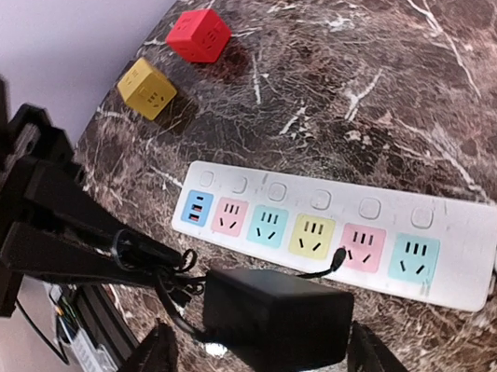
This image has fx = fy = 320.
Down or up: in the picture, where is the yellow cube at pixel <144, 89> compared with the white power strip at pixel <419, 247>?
Up.
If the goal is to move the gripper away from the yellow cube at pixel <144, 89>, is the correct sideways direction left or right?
Right.
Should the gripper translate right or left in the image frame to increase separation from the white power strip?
Left.
